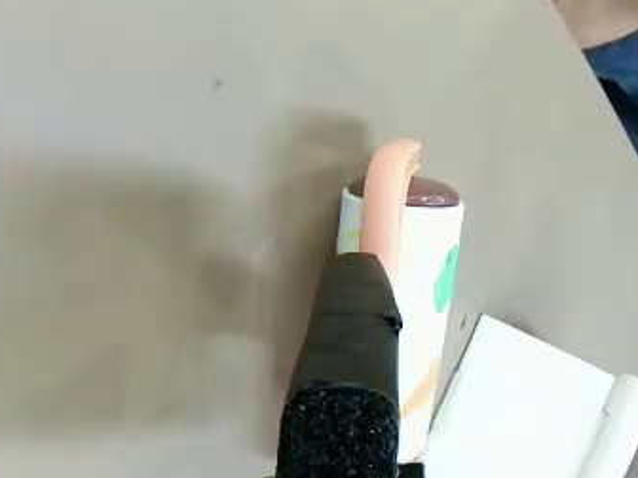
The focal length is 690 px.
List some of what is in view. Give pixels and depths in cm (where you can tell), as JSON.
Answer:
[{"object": "table", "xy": [14, 207], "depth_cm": 17.3}, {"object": "lint roller", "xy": [420, 274]}]

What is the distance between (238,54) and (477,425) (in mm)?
217

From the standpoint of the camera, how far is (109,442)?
8.24 inches

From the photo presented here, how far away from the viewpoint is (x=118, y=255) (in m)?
0.202

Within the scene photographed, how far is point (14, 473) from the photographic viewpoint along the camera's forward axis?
0.605 ft

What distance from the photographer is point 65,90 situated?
178mm

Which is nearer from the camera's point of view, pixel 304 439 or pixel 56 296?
pixel 304 439

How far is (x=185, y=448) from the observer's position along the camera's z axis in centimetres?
23.2

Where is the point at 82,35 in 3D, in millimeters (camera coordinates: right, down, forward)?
(-65, -58, 179)

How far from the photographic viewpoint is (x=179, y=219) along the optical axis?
0.216m

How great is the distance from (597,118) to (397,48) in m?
0.180

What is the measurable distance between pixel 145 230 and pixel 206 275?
1.15 inches

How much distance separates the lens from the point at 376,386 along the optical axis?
11.6cm

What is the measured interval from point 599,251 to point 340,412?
0.330 m

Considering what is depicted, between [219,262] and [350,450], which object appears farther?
[219,262]

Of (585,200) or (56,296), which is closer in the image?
(56,296)

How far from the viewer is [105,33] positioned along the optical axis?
18.4cm

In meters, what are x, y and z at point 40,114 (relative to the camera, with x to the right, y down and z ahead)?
(-0.074, -0.035, 0.174)
